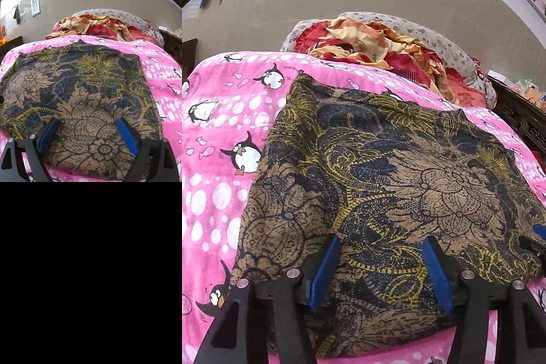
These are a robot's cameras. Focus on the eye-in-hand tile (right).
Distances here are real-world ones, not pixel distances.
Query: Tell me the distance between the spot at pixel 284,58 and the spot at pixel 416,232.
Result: 12.4 inches
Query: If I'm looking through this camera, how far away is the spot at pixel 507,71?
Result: 42.3 inches
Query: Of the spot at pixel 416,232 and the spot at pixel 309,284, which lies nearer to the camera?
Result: the spot at pixel 309,284
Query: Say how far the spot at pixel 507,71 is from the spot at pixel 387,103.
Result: 71.7 inches
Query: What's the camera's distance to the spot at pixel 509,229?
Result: 5.9 inches
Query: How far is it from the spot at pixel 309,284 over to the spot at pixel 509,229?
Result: 8.1 inches
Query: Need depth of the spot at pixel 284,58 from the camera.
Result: 9.0 inches
